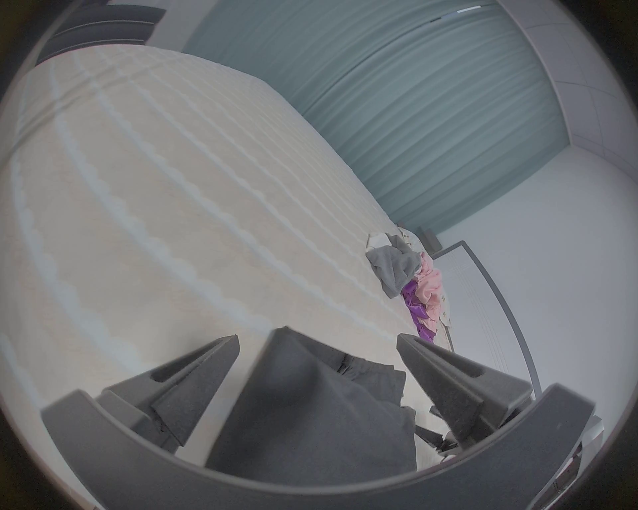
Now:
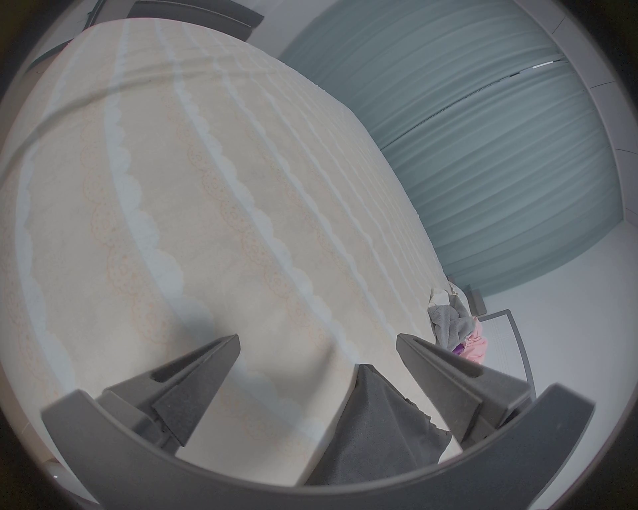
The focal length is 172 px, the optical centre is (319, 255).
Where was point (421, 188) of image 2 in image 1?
[351, 144]
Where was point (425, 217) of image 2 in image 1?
[362, 172]
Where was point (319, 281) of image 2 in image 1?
[181, 242]
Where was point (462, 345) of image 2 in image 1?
[413, 281]
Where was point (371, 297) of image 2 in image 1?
[263, 249]
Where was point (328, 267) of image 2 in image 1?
[194, 228]
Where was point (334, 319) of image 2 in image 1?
[204, 277]
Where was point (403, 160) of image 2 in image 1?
[329, 119]
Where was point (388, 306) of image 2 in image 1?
[294, 256]
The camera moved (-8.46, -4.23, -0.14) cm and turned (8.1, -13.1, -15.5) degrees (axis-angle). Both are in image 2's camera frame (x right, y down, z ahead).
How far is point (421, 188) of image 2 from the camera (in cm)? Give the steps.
Same point in image 1: (351, 144)
Lens distortion: too large to triangulate
Depth ≈ 124.0 cm
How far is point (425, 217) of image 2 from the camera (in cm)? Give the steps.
Same point in image 1: (362, 172)
Lens distortion: too large to triangulate
Depth ≈ 132.0 cm
